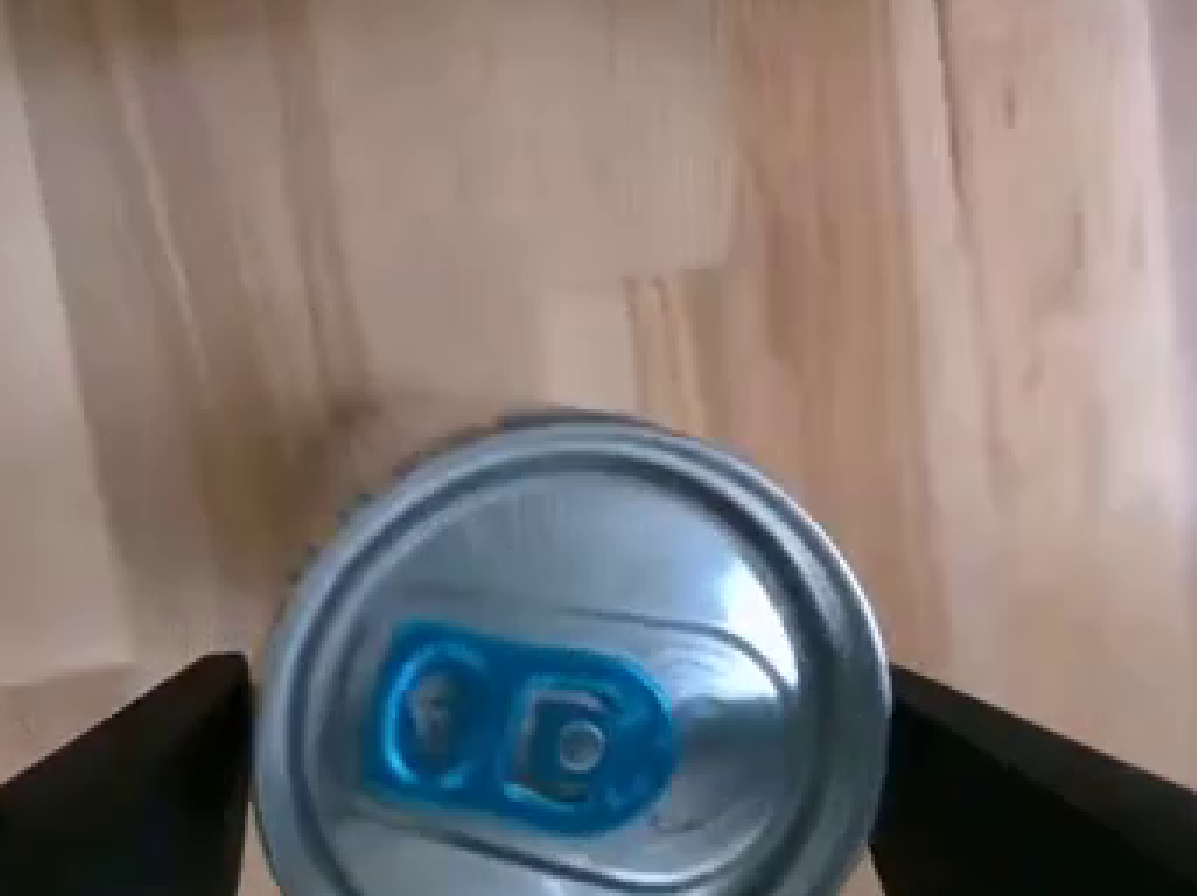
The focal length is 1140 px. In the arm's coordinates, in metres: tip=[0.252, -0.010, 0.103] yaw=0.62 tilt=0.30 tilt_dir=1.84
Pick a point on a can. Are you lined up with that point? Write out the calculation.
Can: at (561, 719)
Going straight down, the gripper lands at: (578, 700)
Gap right in the picture ~ -0.006 m
Gap up in the picture ~ 0.004 m
Picture right, in the arm's axes = (cos(yaw), sin(yaw)) = (cos(0.62), sin(0.62)) = (0.814, 0.581)
Picture up, in the arm's axes = (-sin(yaw), cos(yaw)) = (-0.581, 0.814)
Move = gap right * picture right + gap up * picture up = -0.006 * (0.814, 0.581) + 0.004 * (-0.581, 0.814) = (-0.007, 0.000) m
Goal = tip + move = (0.252, -0.010) + (-0.007, 0.000) = (0.245, -0.010) m
Length of the move = sqrt((-0.007)**2 + 0.000**2) = 0.007 m
Lined up (within 0.02 m)? 0.007 < 0.02, so yes
